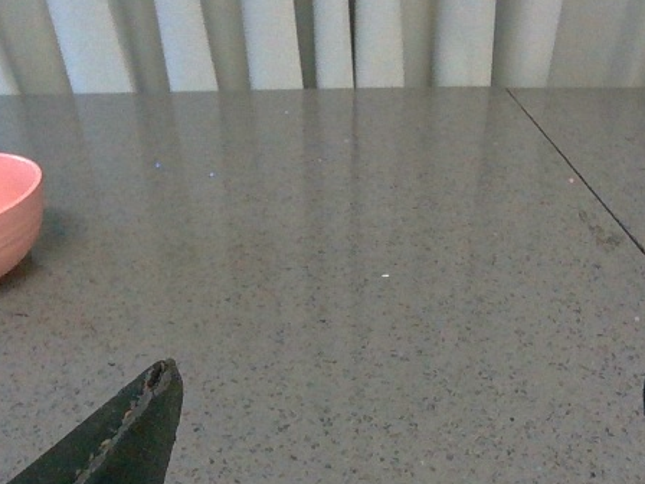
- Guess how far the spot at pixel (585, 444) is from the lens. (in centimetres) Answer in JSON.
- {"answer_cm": 23.8}
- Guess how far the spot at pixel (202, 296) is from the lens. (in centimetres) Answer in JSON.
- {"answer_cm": 34.5}
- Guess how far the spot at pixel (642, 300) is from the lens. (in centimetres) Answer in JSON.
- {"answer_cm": 32.4}
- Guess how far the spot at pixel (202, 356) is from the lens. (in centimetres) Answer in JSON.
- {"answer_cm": 29.7}
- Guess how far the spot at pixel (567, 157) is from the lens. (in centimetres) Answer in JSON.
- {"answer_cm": 51.2}
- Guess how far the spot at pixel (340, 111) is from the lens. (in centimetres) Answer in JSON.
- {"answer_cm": 64.4}
